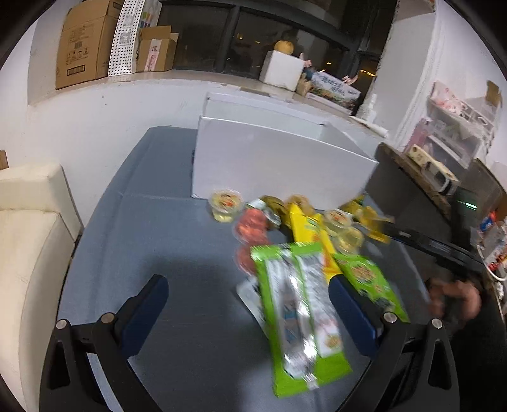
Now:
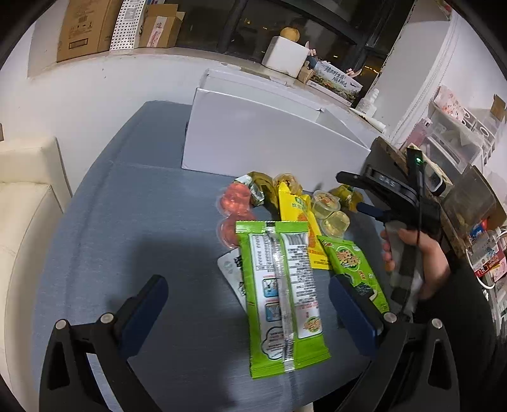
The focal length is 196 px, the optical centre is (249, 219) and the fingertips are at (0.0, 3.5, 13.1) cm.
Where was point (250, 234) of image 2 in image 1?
[266, 259]
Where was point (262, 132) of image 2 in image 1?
[269, 156]
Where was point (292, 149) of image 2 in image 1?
[300, 169]
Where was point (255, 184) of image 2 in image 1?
[269, 208]
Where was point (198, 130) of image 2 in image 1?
[207, 158]
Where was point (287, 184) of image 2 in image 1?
[298, 206]
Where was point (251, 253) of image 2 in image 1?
[268, 278]
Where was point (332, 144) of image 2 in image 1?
[338, 161]
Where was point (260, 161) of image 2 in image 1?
[270, 184]
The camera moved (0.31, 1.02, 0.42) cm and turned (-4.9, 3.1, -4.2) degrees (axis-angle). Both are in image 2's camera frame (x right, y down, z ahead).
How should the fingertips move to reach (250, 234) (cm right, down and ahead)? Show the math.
In image 1: (266, 259)
Lens distortion: small
With the camera's turn undone = (266, 259) rotated by (4.9, -3.1, 4.2) degrees = (253, 242)
Disparity in y = 242 − 234 = 8 px, too small to triangulate
Depth by eye ≈ 18.7 cm
Right of the camera = (x − centre x) × depth / focal length = (250 − 249) × 18.7 / 196 = 0.1 cm
Down from the camera = (y − centre y) × depth / focal length = (234 − 219) × 18.7 / 196 = 1.4 cm
Offset = (right, down, depth) − fingertips = (0.1, 1.4, 18.7) − (0.0, 3.5, 13.1) = (0.1, -2.1, 5.6) cm
If I closed now, would that point be between the fingertips? no
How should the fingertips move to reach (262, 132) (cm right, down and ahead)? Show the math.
In image 1: (269, 156)
Lens distortion: small
With the camera's turn undone = (269, 156) rotated by (4.9, -3.1, 4.2) degrees = (264, 139)
Disparity in y = 139 − 132 = 7 px, too small to triangulate
Depth by eye ≈ 23.3 cm
Right of the camera ≈ 1.6 cm
Down from the camera ≈ -11.2 cm
Offset = (right, down, depth) − fingertips = (1.6, -11.2, 23.3) − (0.0, 3.5, 13.1) = (1.6, -14.7, 10.2) cm
If I closed now, would that point be between the fingertips? no
